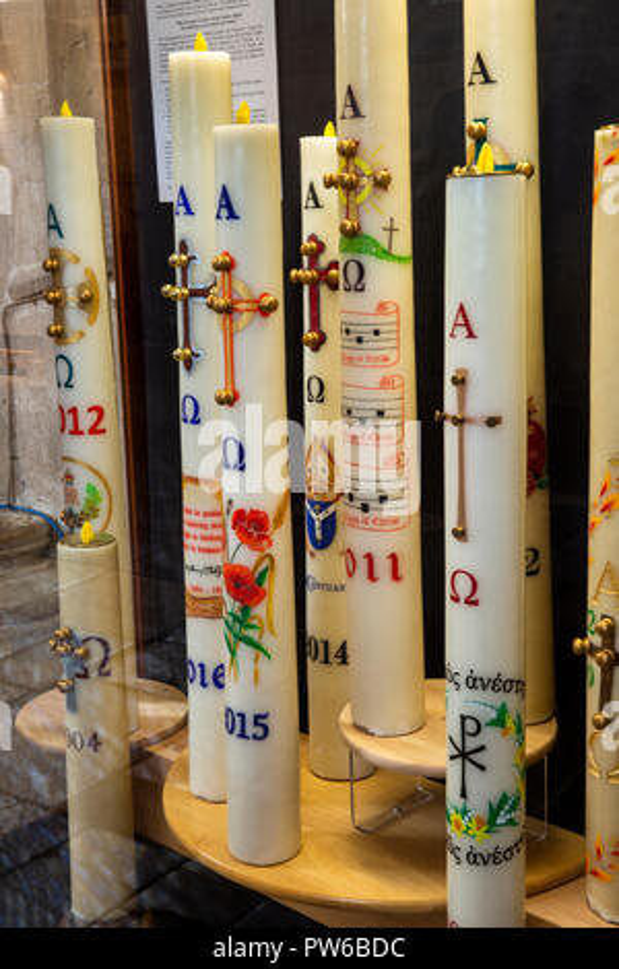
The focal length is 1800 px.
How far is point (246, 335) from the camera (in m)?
1.748
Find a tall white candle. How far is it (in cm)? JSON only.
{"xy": [194, 394], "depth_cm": 190.8}
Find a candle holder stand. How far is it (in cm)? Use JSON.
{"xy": [430, 759], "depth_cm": 178.5}
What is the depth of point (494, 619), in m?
1.634
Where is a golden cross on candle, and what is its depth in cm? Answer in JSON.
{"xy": [461, 427], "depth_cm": 160.8}
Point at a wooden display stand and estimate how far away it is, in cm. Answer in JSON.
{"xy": [382, 854], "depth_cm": 189.6}
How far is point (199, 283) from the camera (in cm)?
187.2
